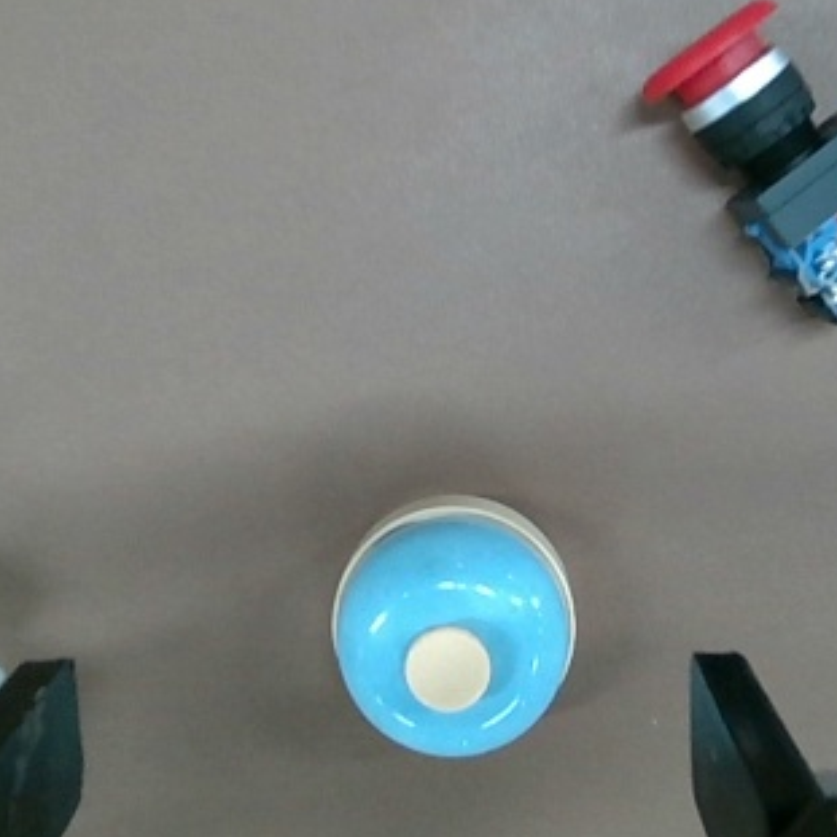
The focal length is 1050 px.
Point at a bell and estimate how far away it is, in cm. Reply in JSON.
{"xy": [456, 623], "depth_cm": 24.6}
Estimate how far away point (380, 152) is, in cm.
27.9
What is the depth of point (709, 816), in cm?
13.9
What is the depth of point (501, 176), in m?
0.278
